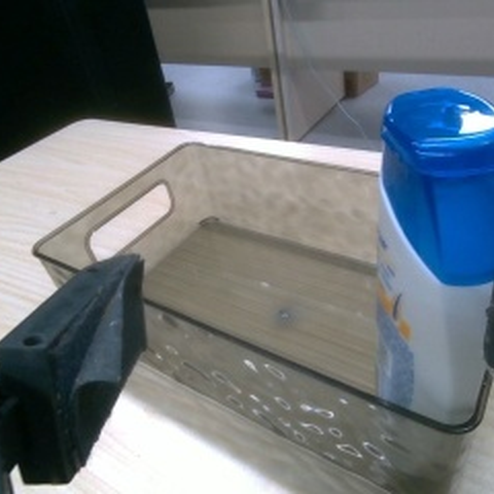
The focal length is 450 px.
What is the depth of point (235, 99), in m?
2.387
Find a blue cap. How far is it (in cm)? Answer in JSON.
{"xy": [453, 140], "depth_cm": 11.5}
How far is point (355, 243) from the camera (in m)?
0.338
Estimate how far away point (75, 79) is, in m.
1.297
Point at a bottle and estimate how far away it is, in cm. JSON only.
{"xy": [451, 169], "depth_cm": 11.4}
